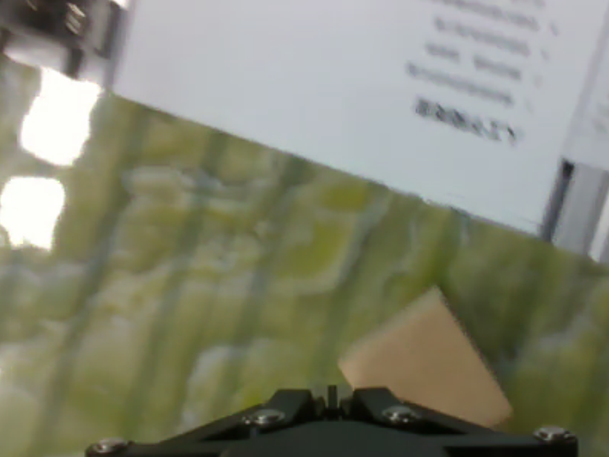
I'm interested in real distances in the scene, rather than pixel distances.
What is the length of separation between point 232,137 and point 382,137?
0.237 feet

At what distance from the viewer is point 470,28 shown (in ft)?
1.019

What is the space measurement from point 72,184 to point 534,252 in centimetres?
22.3

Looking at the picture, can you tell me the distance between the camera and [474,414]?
0.285 metres

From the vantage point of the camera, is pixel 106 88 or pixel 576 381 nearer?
pixel 576 381

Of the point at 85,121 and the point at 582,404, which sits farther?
the point at 85,121

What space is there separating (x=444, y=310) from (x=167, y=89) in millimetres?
168

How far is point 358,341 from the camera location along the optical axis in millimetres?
325

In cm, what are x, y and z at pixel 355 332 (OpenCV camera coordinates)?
(2.4, 4.8, 32.5)

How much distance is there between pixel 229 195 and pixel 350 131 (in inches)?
2.59

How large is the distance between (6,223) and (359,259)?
0.176 m

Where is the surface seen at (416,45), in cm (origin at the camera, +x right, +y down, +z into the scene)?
(5.2, -8.5, 31.5)

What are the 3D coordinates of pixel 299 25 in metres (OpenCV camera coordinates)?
(-0.002, -0.096, 0.325)

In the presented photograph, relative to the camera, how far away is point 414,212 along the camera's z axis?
31.9 cm

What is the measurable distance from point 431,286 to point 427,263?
1.1 centimetres

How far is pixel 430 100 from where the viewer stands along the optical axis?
0.315 metres

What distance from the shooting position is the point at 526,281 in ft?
1.019

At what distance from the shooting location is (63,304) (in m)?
0.350

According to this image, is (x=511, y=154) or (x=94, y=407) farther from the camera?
(x=94, y=407)

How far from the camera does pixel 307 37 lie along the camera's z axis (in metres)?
0.324

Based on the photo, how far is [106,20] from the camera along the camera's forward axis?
33.7 cm
